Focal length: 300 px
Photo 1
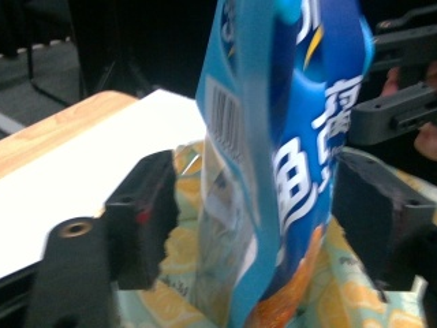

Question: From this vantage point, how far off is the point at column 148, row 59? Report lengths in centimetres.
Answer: Looks like 136.7 centimeters.

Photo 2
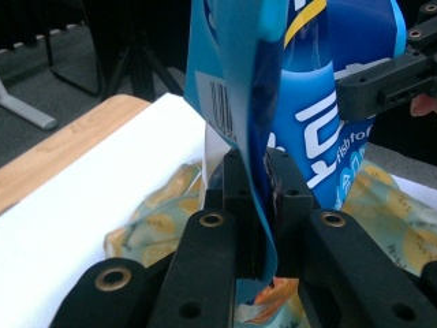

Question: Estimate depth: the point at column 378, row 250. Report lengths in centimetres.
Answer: Around 6.0 centimeters.

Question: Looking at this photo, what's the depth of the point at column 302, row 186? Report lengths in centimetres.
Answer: Around 7.9 centimeters.

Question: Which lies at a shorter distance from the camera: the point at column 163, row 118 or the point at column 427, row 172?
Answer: Going with the point at column 163, row 118.

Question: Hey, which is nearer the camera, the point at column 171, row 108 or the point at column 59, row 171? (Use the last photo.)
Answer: The point at column 59, row 171, I think.

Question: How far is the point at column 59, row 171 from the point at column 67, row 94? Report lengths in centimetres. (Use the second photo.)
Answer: The distance is about 139.3 centimeters.

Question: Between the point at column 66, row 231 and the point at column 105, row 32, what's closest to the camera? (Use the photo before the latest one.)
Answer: The point at column 66, row 231 is the nearer one.

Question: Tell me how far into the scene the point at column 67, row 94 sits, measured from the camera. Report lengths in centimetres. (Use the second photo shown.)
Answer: About 157.7 centimeters.

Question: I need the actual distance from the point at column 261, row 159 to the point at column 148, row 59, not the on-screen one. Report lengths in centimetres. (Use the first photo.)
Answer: About 140.7 centimeters apart.

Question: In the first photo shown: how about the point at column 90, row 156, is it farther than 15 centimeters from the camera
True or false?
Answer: true

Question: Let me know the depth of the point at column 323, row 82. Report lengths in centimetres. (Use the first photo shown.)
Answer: Estimated at 11.7 centimeters.

